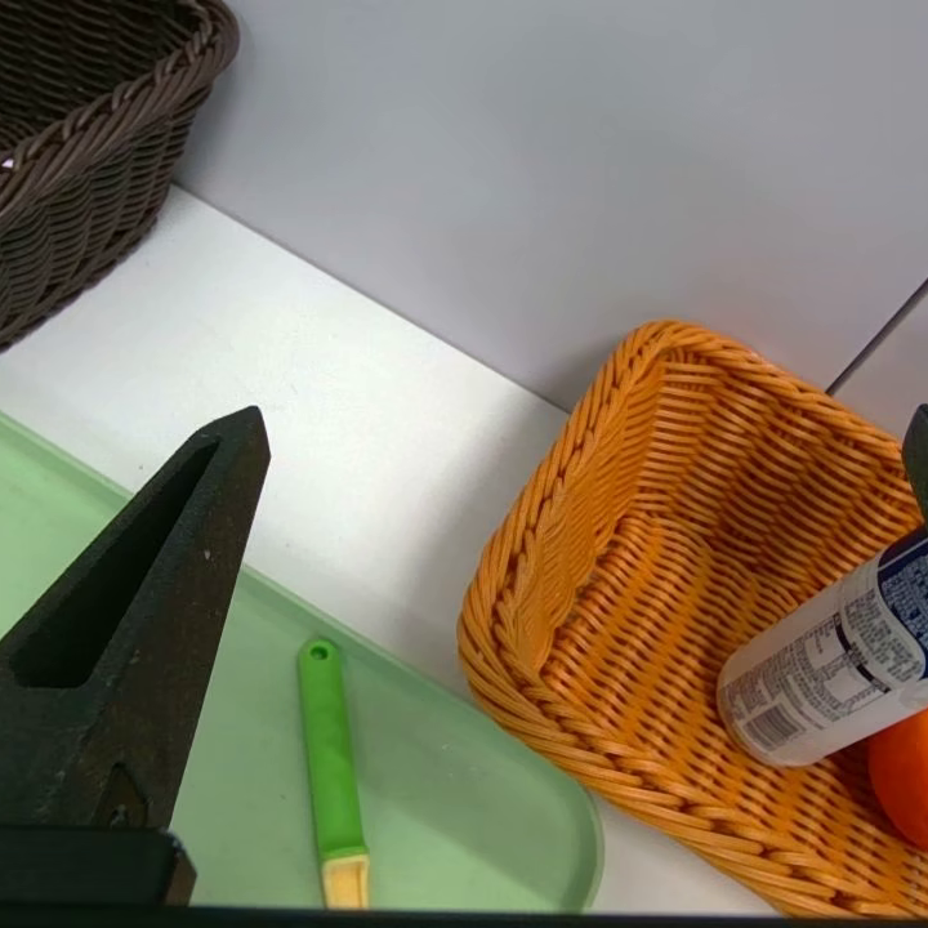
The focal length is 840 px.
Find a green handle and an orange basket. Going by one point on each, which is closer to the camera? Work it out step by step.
Green handle: at (334, 801), depth ≈ 27.1 cm
Orange basket: at (718, 491), depth ≈ 37.8 cm
Comparison: 27.1 < 37.8
Answer: green handle
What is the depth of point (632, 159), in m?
0.32
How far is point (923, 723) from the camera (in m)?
0.30
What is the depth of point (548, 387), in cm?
41.9
